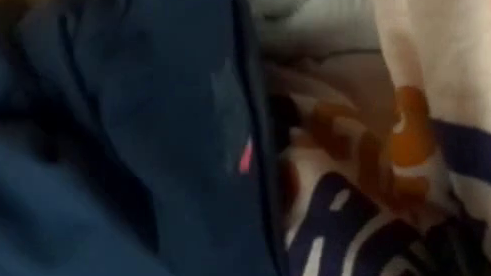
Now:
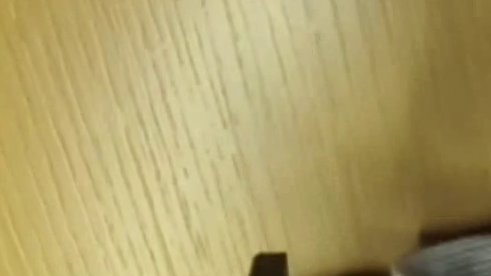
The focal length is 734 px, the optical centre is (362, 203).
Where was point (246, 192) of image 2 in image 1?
out of view
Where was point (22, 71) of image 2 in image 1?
out of view
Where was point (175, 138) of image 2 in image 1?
out of view
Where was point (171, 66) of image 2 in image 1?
out of view
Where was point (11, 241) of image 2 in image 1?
out of view
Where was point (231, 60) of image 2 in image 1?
out of view
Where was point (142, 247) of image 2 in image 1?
out of view
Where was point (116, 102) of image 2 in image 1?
out of view
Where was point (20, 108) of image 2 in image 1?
out of view
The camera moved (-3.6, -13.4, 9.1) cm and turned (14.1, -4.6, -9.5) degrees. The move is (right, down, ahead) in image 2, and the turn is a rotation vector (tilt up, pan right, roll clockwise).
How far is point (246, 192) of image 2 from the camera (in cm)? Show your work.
In image 1: out of view, so can't triangulate
Depth: about 22.2 cm
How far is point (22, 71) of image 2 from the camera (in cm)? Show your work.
In image 1: out of view, so can't triangulate
Depth: about 22.1 cm
